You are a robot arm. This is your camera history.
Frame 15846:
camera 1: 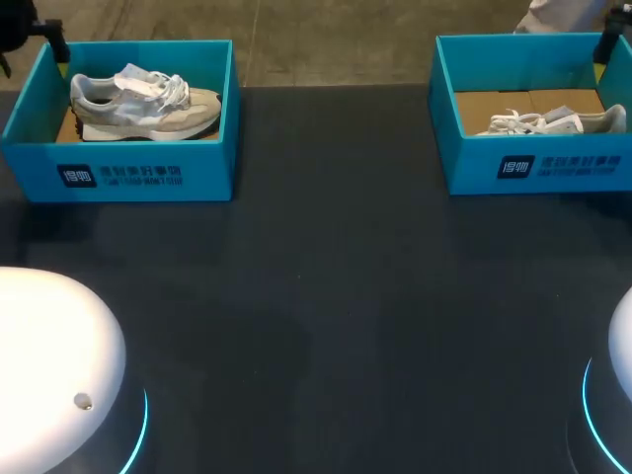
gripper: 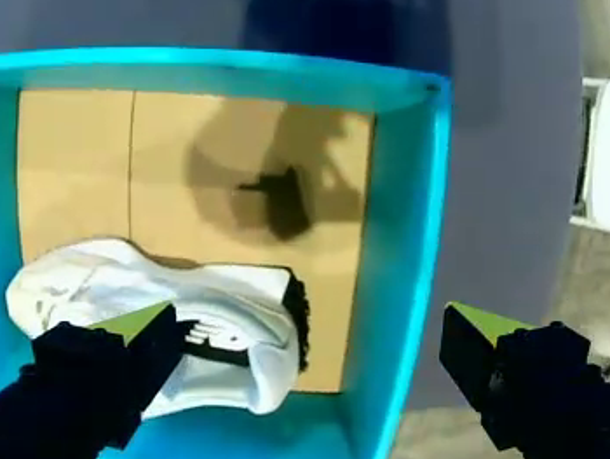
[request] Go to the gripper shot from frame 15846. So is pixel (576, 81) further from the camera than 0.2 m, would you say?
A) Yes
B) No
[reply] A
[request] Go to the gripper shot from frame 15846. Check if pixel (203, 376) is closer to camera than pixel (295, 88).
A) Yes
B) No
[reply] B
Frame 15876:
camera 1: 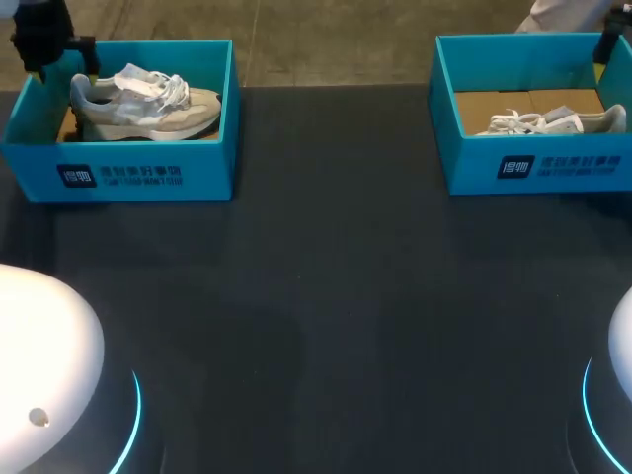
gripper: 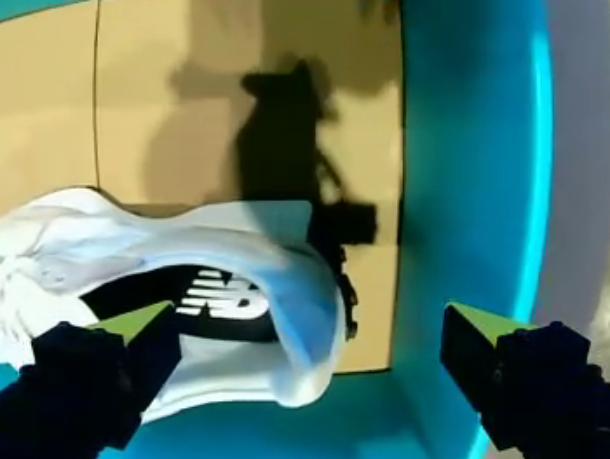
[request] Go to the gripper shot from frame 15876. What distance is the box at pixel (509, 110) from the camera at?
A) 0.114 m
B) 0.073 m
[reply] A
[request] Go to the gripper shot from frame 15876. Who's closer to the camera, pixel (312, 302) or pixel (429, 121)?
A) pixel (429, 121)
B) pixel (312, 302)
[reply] B
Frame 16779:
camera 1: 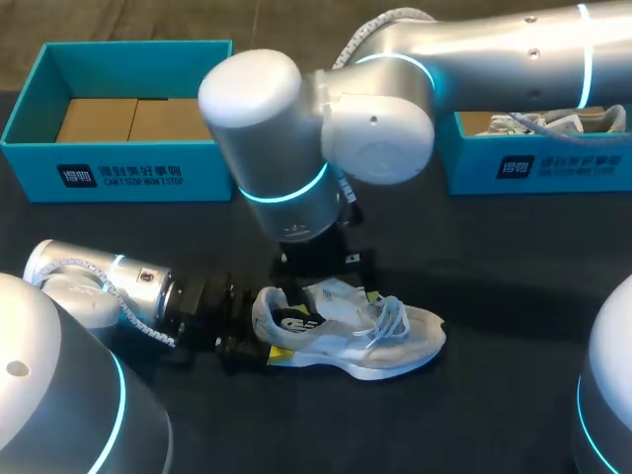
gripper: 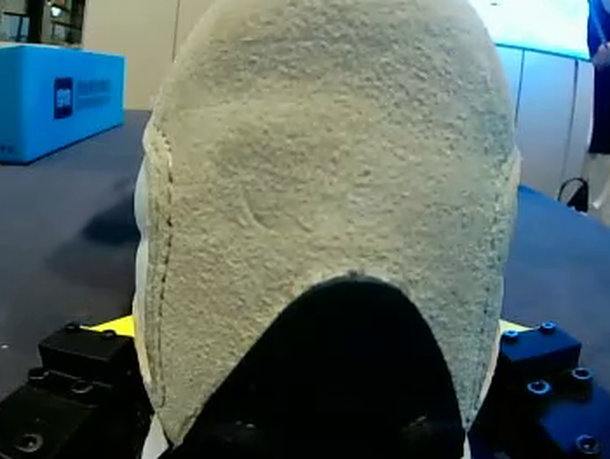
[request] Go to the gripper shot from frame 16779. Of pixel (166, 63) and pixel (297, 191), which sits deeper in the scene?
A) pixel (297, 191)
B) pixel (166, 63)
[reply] B
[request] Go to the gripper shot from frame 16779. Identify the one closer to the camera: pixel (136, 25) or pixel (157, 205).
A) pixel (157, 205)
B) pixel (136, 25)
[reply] A
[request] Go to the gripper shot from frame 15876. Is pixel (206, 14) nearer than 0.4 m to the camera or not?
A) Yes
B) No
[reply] A
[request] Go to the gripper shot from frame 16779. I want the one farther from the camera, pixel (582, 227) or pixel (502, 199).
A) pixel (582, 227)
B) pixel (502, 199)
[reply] A
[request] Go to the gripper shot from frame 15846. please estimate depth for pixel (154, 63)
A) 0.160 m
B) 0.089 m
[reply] A
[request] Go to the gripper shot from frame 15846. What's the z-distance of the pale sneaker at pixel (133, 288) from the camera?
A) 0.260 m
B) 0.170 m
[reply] A
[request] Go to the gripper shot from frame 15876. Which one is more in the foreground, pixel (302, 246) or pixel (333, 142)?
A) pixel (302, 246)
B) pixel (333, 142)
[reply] A
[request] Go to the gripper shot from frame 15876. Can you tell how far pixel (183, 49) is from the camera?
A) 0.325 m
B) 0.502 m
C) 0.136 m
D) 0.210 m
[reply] D
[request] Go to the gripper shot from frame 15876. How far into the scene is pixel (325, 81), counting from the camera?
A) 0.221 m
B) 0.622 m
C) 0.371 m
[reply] A
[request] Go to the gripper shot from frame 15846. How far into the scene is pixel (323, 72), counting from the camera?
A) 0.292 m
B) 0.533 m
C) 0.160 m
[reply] C
